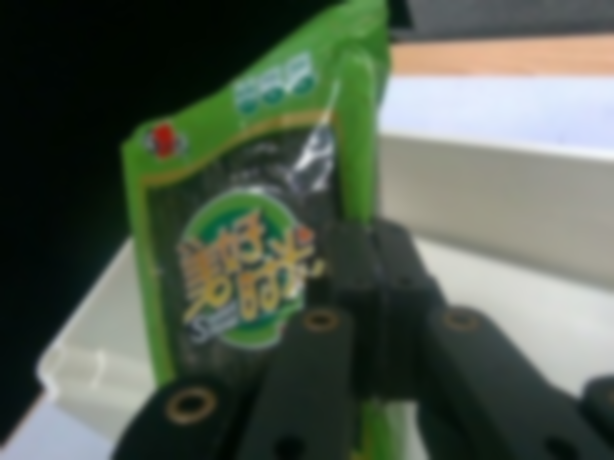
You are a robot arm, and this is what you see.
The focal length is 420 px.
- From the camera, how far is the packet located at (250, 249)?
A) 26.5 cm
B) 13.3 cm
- B
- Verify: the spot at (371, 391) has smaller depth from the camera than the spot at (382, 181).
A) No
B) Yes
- B
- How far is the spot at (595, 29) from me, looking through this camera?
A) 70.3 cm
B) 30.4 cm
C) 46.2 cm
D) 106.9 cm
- D
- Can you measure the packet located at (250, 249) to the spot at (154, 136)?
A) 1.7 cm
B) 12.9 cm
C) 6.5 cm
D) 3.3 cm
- C
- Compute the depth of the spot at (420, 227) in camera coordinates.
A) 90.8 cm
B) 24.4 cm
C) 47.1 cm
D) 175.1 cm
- B
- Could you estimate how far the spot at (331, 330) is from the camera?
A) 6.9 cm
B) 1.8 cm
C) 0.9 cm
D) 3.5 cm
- A
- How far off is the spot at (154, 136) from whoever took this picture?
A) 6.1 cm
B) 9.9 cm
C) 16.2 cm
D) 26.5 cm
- C
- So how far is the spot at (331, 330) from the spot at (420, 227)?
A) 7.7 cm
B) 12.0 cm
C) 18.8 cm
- C
